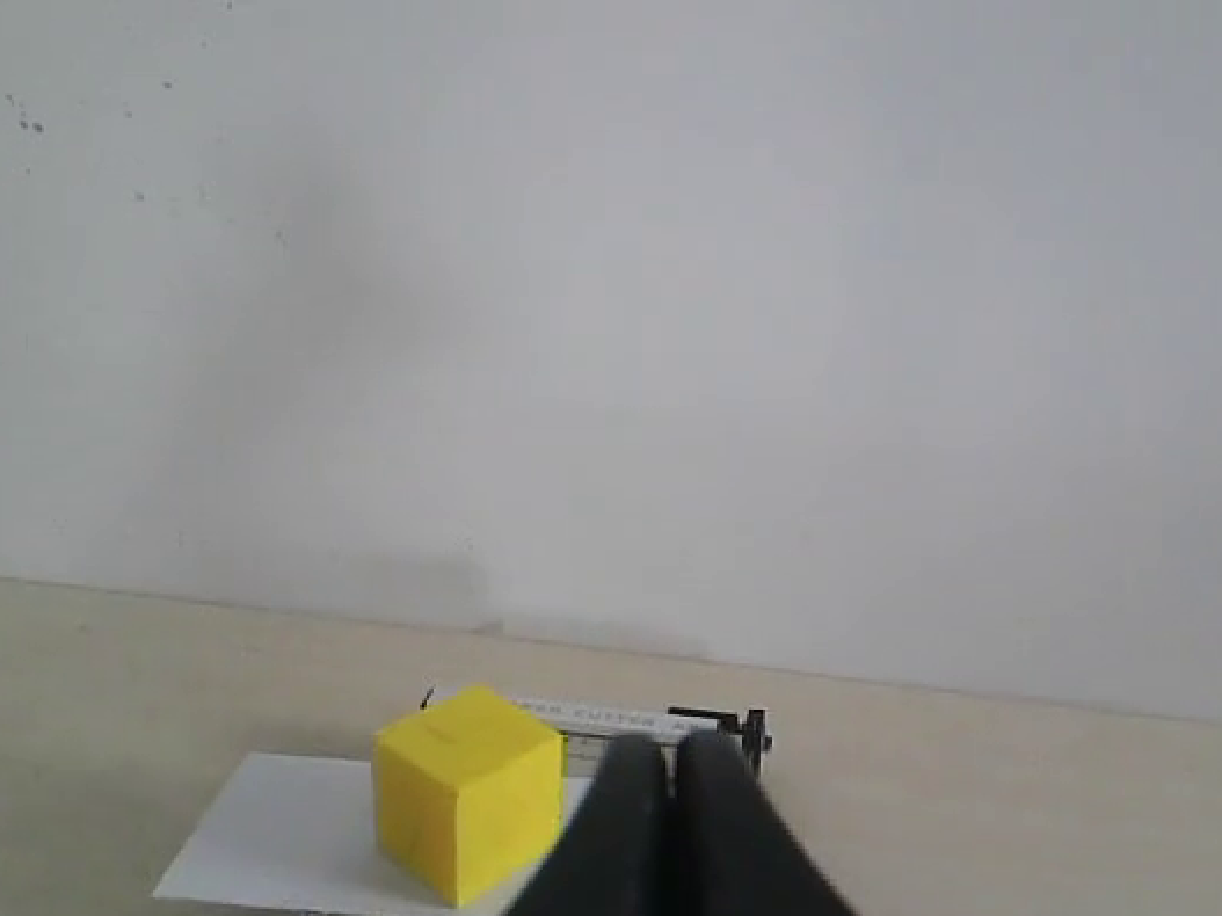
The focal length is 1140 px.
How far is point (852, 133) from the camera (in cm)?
63.3
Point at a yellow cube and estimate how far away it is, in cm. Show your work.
Pixel: (464, 771)
Opposite edges: (381, 843), (558, 733)
Size in pixels = √((558 - 381)² + (843 - 733)²) = 208 px
Physical size ≈ 9.7 cm
Depth = focal length × physical size / size in pixels = 1140 × 9.7 / 208 = 53.2 cm
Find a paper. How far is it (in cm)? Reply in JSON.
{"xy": [286, 840], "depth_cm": 53.5}
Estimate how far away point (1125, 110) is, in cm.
60.8
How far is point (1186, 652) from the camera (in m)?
0.720
